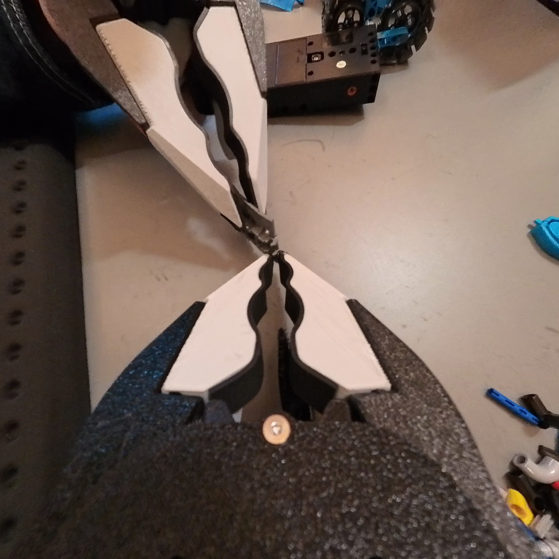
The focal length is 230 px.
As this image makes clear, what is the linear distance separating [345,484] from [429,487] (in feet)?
0.050

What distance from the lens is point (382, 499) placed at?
0.042 meters

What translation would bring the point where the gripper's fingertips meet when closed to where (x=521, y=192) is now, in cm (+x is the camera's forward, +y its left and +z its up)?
(2.6, -18.5, 5.1)

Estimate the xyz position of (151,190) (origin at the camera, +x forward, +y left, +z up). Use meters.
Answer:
(0.198, 0.108, 0.075)

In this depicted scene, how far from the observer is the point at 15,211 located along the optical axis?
0.564 feet

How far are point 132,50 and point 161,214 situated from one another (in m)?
0.103

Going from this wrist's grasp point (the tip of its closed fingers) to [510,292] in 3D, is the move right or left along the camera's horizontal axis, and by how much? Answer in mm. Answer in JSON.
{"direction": "right", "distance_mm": 153}

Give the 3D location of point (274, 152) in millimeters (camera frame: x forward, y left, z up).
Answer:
(205, 4, 111)

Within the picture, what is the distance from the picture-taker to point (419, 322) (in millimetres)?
152

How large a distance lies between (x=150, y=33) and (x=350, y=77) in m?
0.147

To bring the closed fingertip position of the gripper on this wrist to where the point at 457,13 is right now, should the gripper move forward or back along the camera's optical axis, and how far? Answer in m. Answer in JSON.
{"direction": "forward", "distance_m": 0.100}

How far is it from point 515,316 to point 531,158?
0.136 m

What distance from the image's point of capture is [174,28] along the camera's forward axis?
0.401 feet

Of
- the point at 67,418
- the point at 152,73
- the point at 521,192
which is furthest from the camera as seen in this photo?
the point at 521,192

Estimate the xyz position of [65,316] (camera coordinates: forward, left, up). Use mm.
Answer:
(154, 141, -24)

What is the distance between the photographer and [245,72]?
4.81 inches

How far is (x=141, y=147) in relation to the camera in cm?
21.4

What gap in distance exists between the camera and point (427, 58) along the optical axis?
0.232 meters

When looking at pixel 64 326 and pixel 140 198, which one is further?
pixel 140 198

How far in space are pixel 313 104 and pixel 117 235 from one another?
19.8 centimetres

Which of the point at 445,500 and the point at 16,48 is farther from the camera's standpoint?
the point at 16,48

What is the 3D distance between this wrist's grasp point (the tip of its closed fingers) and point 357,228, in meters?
0.068

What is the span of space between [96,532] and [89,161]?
26.9 cm

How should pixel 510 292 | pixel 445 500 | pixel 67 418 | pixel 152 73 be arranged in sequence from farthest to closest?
pixel 510 292, pixel 67 418, pixel 152 73, pixel 445 500

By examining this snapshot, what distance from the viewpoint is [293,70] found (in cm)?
19.5

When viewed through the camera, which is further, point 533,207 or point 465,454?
point 533,207

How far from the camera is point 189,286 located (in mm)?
168
